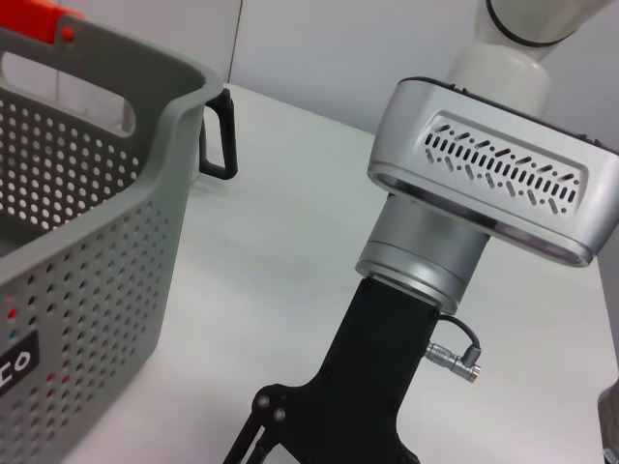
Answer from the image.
From this vantage point, how far off is pixel x=308, y=29, in millimetres? A rough figure will do.
895 mm

From this vantage point, how far off is pixel x=361, y=117, in millimetres? A rough figure will do.
937 mm

From this vantage point, how far off is pixel x=475, y=165, in millimetres? A rough figure will do.
240 mm

From this vantage point, how far off is pixel x=32, y=444, in millimetres? A rough figure will do.
281 mm

From this vantage point, how far off is pixel x=92, y=195, in millimetres? A rough figure will do.
410 mm

From this vantage point, how far off is pixel x=129, y=223, in millimetres? A rough figure will do.
284 mm

What distance separates pixel x=138, y=369 from the camera, in millimetres? A rough figure will do.
378 mm

